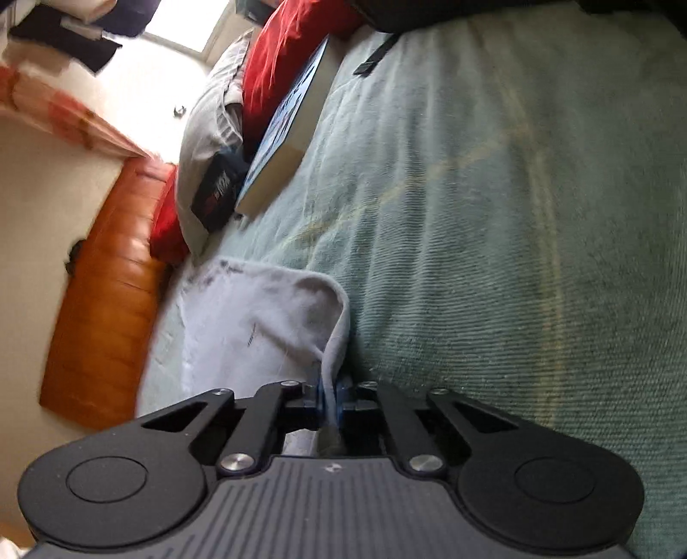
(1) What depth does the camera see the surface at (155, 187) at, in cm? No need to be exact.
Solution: About 153 cm from the camera.
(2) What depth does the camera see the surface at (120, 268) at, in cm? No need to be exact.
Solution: About 136 cm from the camera.
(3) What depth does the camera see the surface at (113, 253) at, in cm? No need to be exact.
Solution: About 135 cm from the camera.
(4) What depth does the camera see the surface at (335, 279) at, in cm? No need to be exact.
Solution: About 17 cm from the camera.
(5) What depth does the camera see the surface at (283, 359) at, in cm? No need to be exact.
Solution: About 17 cm from the camera.
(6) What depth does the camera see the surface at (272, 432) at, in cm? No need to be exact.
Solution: About 7 cm from the camera.
